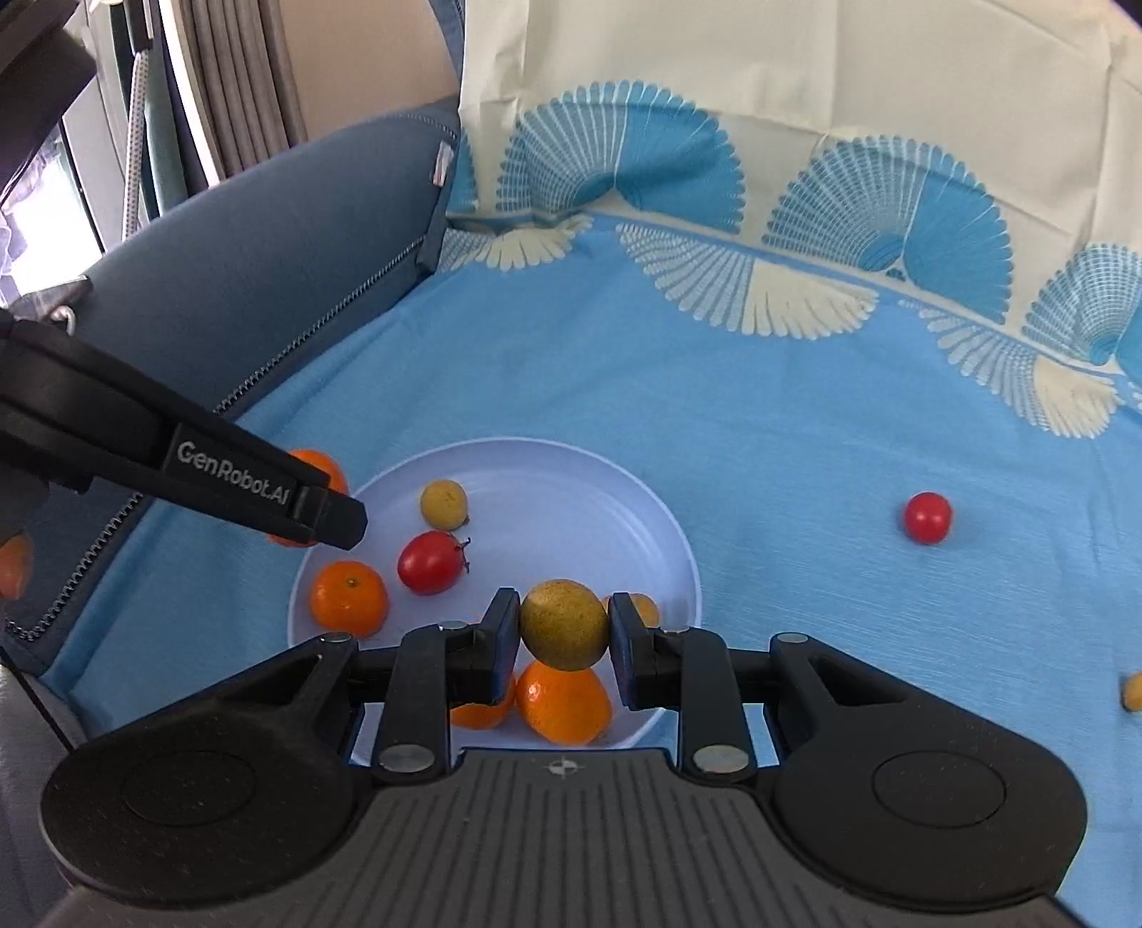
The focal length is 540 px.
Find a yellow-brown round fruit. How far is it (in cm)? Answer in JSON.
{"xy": [563, 625], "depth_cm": 12.2}
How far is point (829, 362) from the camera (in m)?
0.374
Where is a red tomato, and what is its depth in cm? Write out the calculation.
Pixel: (427, 561)
Edge pixels: (410, 542), (453, 585)
Apparent size = sqrt((453 - 410)^2 + (585 - 542)^2) = 61 px
True size: about 3.0 cm
Distance = focal length * true size / apparent size = 540 * 3.0 / 61 = 26.6 cm
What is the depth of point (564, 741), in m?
0.194
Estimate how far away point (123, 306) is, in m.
0.249
